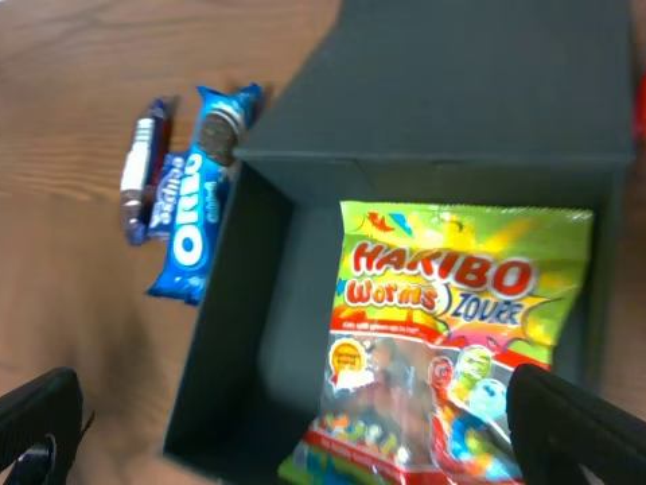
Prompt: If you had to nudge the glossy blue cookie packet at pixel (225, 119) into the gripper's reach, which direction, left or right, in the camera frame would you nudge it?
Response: Right

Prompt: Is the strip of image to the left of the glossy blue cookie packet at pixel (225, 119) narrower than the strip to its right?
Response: Yes

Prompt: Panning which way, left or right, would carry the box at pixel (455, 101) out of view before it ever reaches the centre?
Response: Left

